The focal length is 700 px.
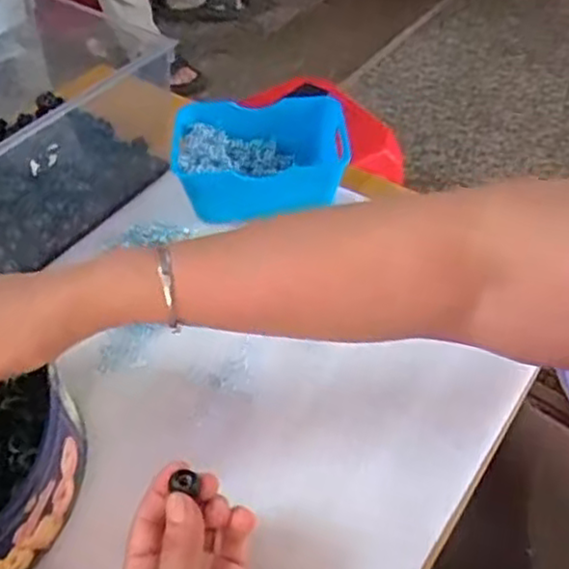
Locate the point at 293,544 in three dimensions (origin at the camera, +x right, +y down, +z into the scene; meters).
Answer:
(0.005, 0.162, 0.454)

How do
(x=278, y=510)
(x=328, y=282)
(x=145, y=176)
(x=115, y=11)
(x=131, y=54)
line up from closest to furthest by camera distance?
(x=328, y=282)
(x=278, y=510)
(x=145, y=176)
(x=115, y=11)
(x=131, y=54)

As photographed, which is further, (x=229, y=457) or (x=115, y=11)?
(x=115, y=11)

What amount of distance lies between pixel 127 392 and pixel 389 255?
0.785 ft

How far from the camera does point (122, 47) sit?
1.679 metres

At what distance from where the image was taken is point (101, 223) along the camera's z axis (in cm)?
64.4

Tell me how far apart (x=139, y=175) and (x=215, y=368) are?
243mm

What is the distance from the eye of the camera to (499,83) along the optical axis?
1634mm

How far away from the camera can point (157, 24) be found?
169.8cm

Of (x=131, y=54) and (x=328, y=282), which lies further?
(x=131, y=54)

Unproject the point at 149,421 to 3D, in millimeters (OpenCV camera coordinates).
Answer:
(-96, 96, 497)

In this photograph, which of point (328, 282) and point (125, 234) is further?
point (125, 234)

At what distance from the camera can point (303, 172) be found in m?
0.588

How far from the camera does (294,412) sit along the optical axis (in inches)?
20.12

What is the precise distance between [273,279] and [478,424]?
20.0 centimetres

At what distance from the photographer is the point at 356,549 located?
45.2cm

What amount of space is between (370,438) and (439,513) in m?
0.066

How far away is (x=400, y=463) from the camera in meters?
0.485

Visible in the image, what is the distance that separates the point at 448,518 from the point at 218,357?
0.626ft

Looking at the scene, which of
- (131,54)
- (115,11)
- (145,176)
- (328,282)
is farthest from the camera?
(131,54)

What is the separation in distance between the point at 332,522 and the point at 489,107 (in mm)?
1315

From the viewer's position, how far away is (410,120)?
153.7 centimetres

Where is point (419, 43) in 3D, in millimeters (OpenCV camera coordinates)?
(344, -620, 1777)
